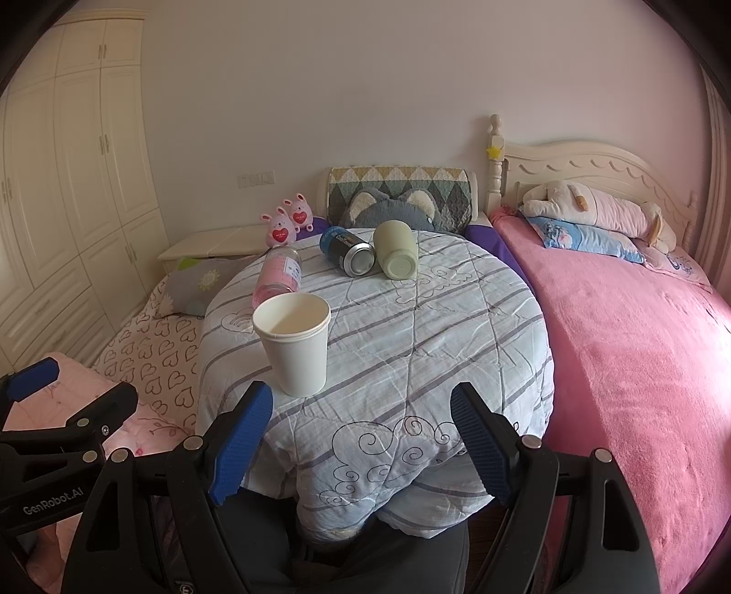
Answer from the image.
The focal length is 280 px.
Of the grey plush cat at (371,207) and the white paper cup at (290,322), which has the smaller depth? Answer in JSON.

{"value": "white paper cup"}

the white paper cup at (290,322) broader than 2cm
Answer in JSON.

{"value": true}

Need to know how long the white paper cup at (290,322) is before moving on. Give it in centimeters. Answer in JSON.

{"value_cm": 10.6}

